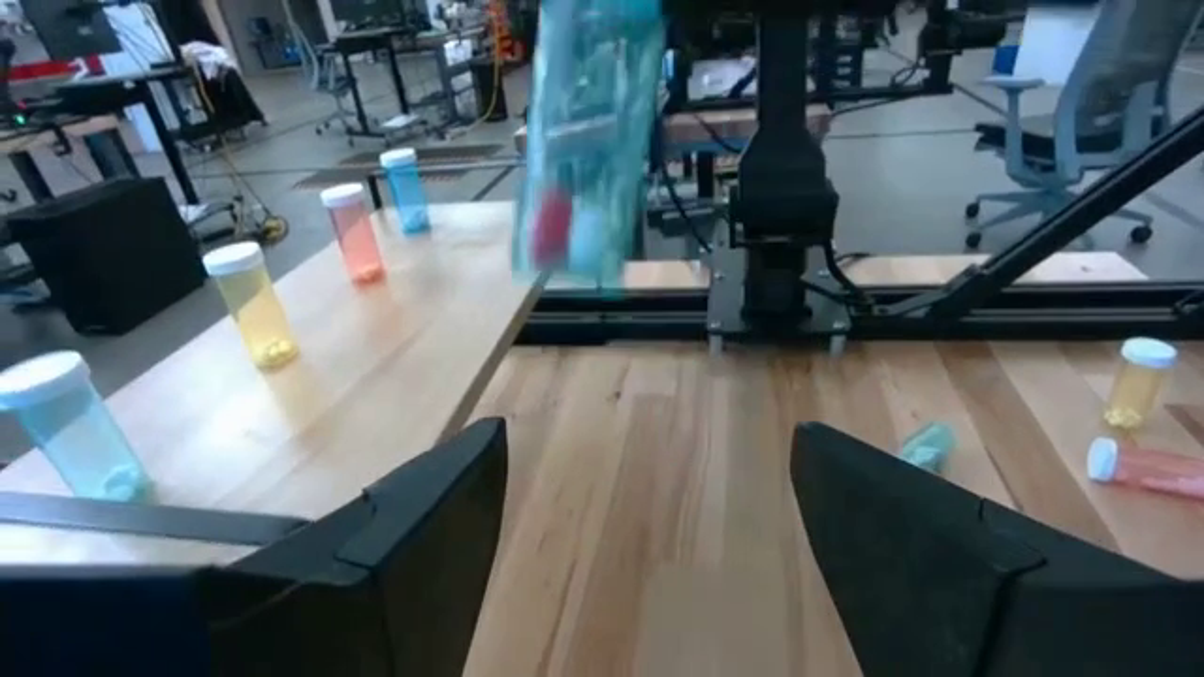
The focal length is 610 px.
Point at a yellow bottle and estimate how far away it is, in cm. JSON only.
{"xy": [236, 266], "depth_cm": 29.1}
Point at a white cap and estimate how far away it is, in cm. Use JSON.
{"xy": [40, 378], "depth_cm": 20.8}
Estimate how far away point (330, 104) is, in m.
5.387
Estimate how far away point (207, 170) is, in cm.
419.5
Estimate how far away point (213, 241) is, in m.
3.409
